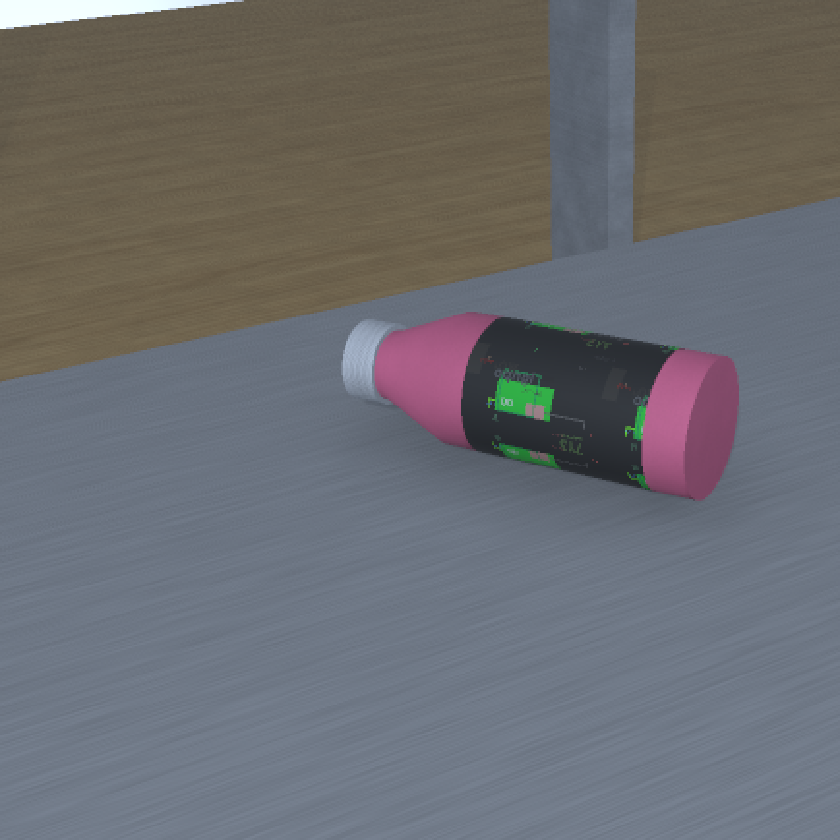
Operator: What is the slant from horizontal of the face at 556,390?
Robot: 57 deg
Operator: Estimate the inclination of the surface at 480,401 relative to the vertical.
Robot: 11 deg
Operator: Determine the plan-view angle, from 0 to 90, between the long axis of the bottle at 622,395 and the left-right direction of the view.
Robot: 32 deg
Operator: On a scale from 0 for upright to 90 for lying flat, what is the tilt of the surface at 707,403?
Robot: 0 deg
